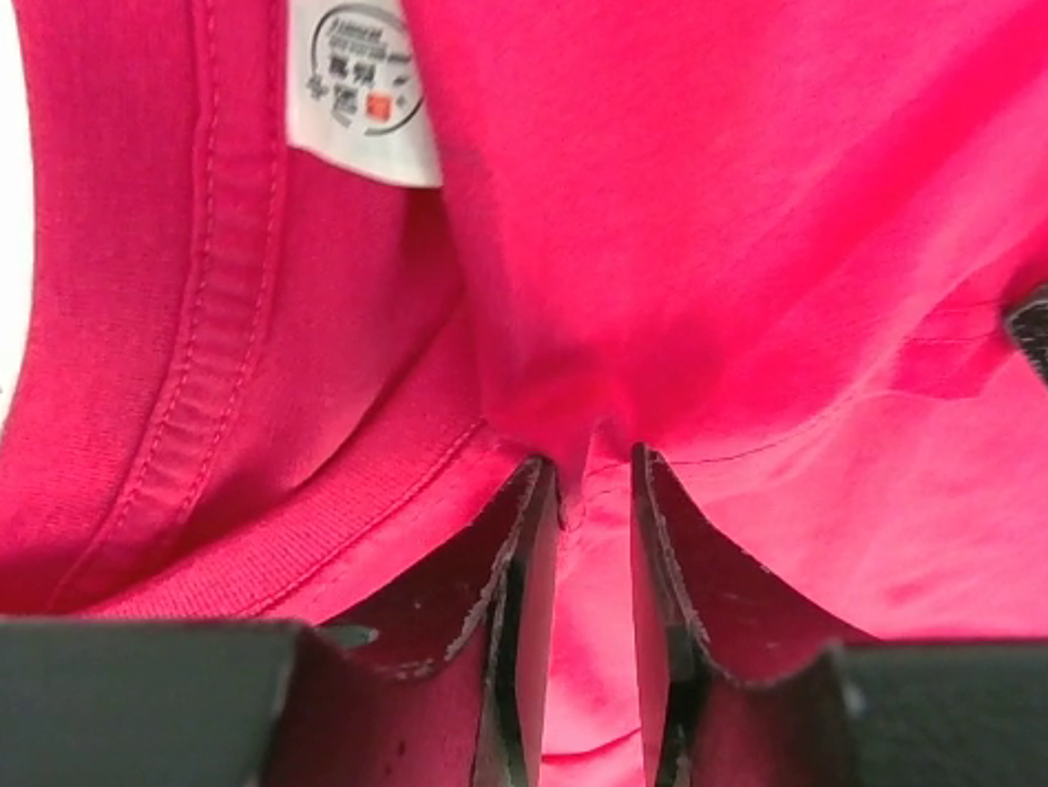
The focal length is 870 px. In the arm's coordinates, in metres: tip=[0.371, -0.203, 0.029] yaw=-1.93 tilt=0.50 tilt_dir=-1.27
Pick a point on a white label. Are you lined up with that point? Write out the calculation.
White label: at (357, 113)
Spot straight below the gripper: (577, 456)
Gap right in the picture ≈ -0.028 m
Gap up in the picture ≈ 0.064 m
Picture right, in the arm's axes = (cos(yaw), sin(yaw)) = (cos(-1.93), sin(-1.93)) = (-0.352, -0.936)
Picture up, in the arm's axes = (-sin(yaw), cos(yaw)) = (0.936, -0.352)
Move = gap right · picture right + gap up · picture up = -0.028 · (-0.352, -0.936) + 0.064 · (0.936, -0.352) = (0.070, 0.004) m
Goal = tip + move = (0.371, -0.203) + (0.070, 0.004) = (0.441, -0.199) m
Distance to move = √(0.070² + 0.004²) = 0.070 m
Lined up (within 0.02 m)? 0.070 ≥ 0.02, so no
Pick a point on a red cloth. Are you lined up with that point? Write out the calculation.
Red cloth: at (786, 102)
Spot straight below the gripper: (577, 456)
Gap right in the picture ≈ 0.037 m
Gap up in the picture ≈ 0.058 m
Picture right, in the arm's axes = (cos(yaw), sin(yaw)) = (cos(-1.93), sin(-1.93)) = (-0.352, -0.936)
Picture up, in the arm's axes = (-sin(yaw), cos(yaw)) = (0.936, -0.352)
Move = gap right · picture right + gap up · picture up = 0.037 · (-0.352, -0.936) + 0.058 · (0.936, -0.352) = (0.041, -0.055) m
Goal = tip + move = (0.371, -0.203) + (0.041, -0.055) = (0.412, -0.258) m
Distance to move = √(0.041² + (-0.055)²) = 0.069 m
Lined up (within 0.02 m)? 0.069 ≥ 0.02, so no
